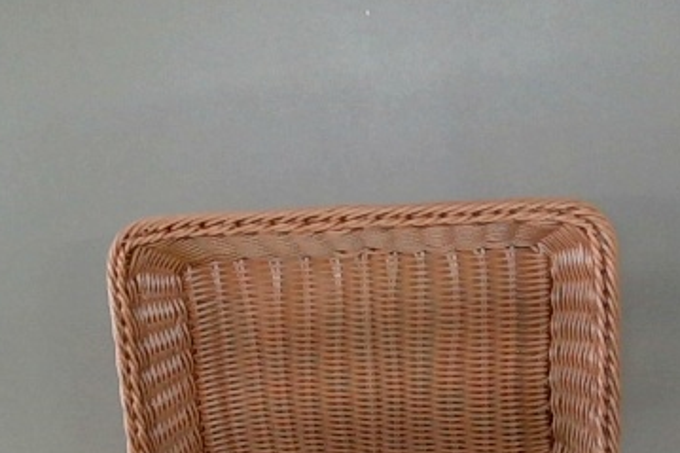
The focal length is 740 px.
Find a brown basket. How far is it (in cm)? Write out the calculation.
Location: (347, 376)
Opposite edges: (121, 388), (615, 370)
Span in the image = √((615 - 121)² + (388 - 370)²) = 494 px
True span ≈ 34.0 cm
Depth = focal length · true span / span in the image = 740 · 34.0 / 494 = 50.9 cm
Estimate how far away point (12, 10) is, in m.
0.531
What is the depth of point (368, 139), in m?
0.530
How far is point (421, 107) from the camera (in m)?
0.523
